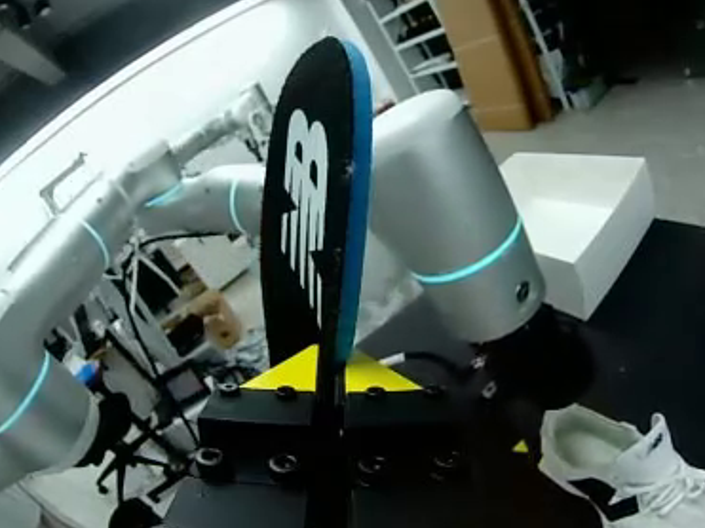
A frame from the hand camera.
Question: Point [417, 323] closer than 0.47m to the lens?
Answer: nope

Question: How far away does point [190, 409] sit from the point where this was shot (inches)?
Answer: around 70.5in

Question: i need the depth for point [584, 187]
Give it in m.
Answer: around 0.777m

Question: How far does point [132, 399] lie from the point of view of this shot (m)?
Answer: around 2.071m

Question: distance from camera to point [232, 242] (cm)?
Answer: around 381.5cm

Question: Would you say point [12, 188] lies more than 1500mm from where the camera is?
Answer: yep

